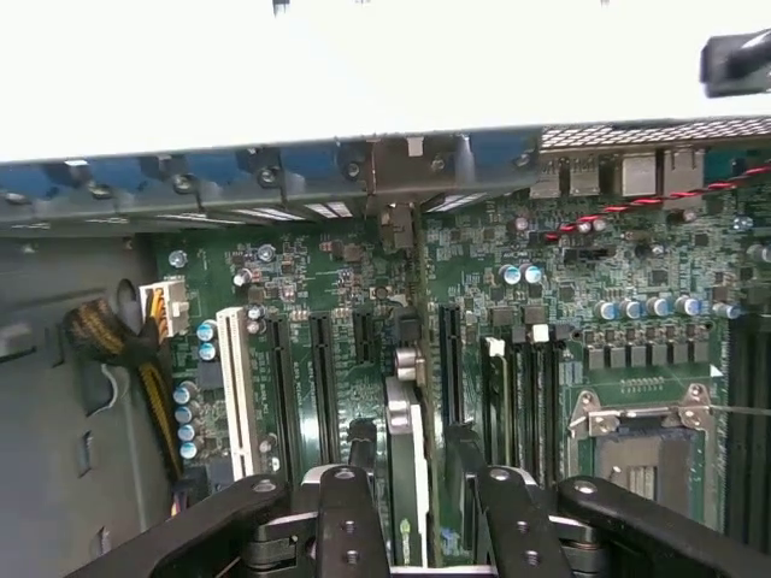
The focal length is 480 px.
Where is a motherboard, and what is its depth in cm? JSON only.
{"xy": [539, 328], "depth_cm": 21.1}
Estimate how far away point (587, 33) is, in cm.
7.2
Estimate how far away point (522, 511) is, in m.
0.091
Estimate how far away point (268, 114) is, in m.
0.072
